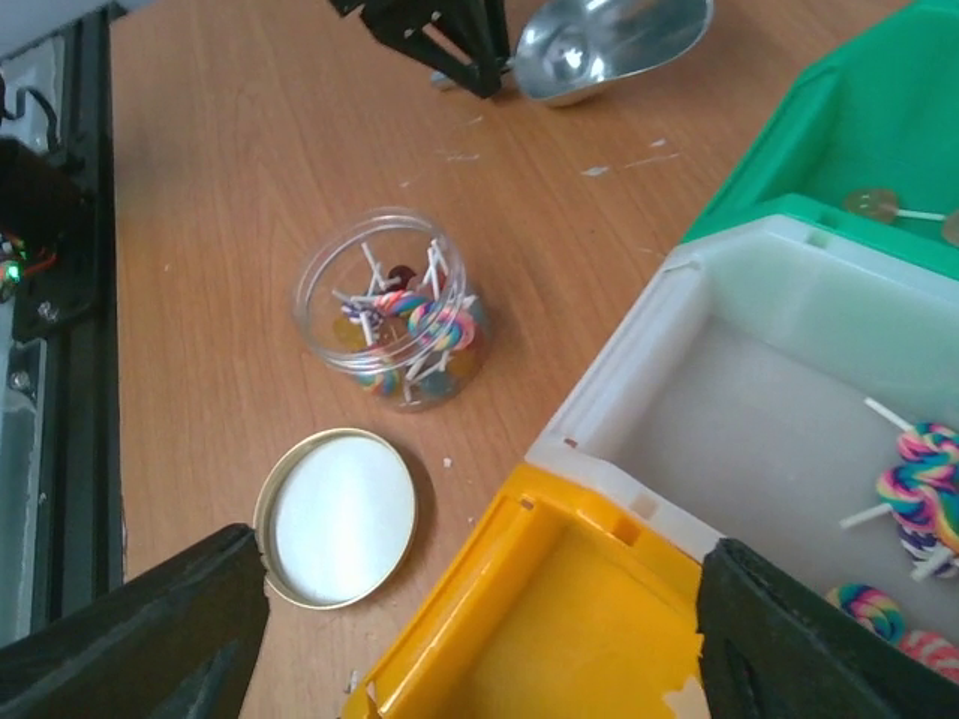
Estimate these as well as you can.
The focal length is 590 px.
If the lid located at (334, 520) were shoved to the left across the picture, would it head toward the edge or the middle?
the edge
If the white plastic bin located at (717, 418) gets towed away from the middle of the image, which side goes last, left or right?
left
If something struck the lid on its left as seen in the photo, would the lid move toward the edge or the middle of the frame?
the middle
